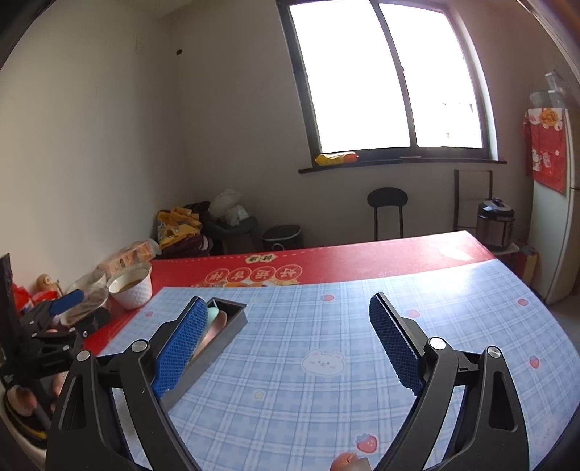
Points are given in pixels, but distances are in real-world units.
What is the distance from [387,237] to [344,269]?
90.8 centimetres

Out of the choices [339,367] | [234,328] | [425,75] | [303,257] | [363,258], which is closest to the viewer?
[339,367]

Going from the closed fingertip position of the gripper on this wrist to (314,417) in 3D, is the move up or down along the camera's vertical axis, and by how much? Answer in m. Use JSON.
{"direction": "down", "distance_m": 0.186}

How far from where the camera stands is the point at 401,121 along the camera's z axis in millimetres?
1188

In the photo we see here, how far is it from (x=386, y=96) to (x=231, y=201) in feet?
3.998

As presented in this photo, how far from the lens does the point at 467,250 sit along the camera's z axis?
47.7cm

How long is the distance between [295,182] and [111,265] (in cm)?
109.0

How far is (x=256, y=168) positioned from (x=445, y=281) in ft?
3.989

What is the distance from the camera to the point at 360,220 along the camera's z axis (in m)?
1.343

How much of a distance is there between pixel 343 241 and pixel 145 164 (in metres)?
1.293

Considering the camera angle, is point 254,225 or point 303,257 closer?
point 303,257

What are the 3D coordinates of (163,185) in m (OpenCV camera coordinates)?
(-0.733, -0.332, 1.177)

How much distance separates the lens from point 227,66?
3.655ft

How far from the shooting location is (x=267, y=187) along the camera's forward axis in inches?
54.28

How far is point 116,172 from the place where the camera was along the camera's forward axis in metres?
0.827

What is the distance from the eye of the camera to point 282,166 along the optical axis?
1317 mm

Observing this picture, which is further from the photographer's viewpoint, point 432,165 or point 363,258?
point 432,165

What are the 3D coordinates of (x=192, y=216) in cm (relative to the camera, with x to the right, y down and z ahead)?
(-51.0, -13.7, 115.2)

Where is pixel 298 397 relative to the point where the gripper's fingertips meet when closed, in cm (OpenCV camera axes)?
(1.6, 17.6, 12.2)

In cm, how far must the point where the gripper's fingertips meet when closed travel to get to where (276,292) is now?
39.3

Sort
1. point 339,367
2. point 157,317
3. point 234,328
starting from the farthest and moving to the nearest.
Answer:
point 157,317, point 234,328, point 339,367

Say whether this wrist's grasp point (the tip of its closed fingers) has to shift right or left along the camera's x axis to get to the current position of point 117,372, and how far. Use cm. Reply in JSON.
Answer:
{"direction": "left", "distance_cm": 6.1}

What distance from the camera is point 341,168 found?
125.8cm

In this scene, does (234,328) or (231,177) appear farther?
(231,177)

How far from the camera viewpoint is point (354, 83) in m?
1.157

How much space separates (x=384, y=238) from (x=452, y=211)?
0.555 m

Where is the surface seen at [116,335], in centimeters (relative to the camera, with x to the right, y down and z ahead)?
(-42.8, 23.8, 40.9)
